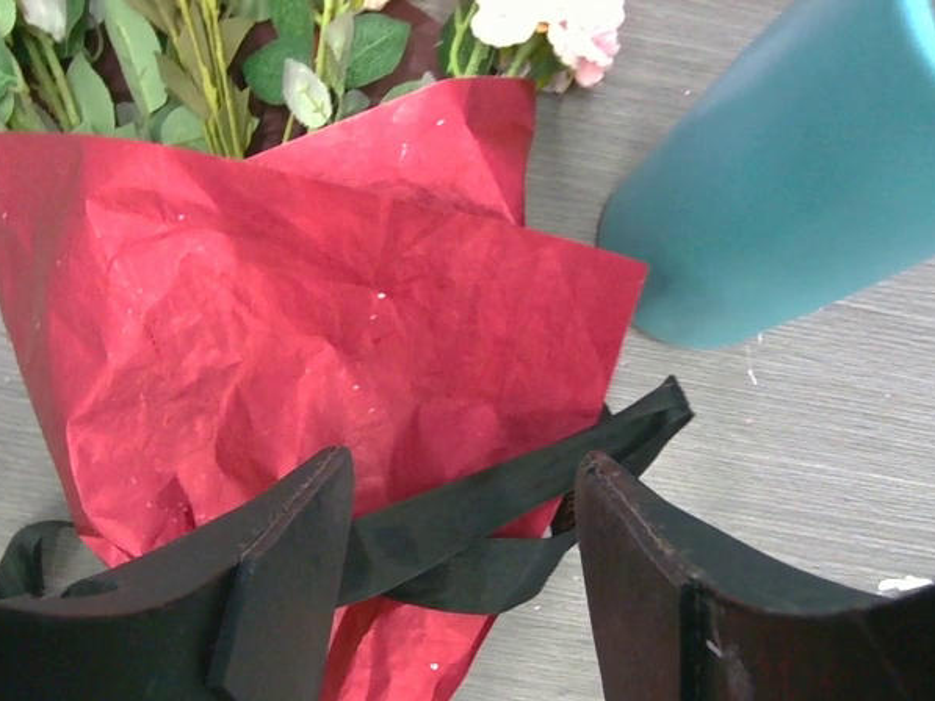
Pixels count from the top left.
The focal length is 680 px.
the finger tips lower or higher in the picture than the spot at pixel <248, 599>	higher
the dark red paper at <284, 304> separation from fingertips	13.5 cm
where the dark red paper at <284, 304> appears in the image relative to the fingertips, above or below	above
